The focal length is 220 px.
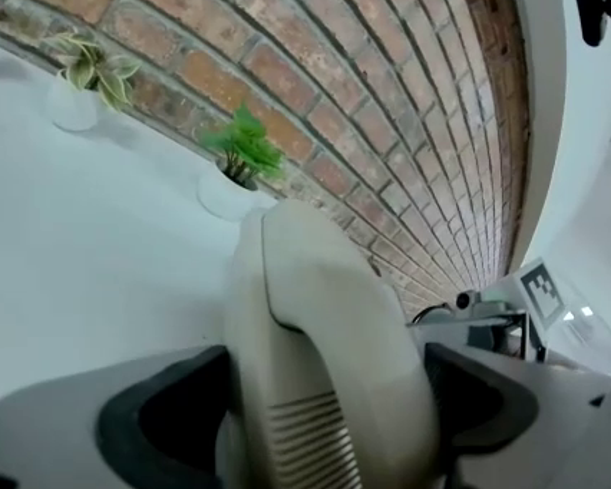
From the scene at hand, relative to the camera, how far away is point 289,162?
0.341m

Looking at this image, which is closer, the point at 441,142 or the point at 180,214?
the point at 180,214

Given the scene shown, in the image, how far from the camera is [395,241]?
0.597m

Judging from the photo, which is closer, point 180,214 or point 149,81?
point 180,214

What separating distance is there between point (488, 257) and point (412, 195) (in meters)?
1.118

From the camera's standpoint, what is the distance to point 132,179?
6.23 inches

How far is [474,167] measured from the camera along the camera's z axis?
0.500 m

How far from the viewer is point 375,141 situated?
0.363 metres

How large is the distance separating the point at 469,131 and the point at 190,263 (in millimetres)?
623

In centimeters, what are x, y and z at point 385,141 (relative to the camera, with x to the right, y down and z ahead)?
(14.7, -19.6, 36.8)

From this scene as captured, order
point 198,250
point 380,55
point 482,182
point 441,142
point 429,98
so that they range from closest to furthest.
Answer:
point 198,250 < point 380,55 < point 429,98 < point 441,142 < point 482,182

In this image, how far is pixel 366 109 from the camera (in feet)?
1.040

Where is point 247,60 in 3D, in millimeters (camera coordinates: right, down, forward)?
(-79, -234, 226)

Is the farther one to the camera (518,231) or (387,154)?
(518,231)

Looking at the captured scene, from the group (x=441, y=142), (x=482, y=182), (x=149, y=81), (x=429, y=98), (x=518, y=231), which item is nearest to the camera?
(x=149, y=81)

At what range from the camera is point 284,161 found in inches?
13.30

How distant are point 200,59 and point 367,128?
10.87 inches

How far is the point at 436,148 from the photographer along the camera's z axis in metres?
0.416

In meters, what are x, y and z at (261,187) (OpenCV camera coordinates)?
(-0.074, -0.095, 0.354)

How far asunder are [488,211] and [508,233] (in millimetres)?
543

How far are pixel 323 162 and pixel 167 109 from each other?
250 millimetres

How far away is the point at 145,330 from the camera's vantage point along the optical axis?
0.317 feet

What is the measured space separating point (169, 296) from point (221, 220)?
10.8cm
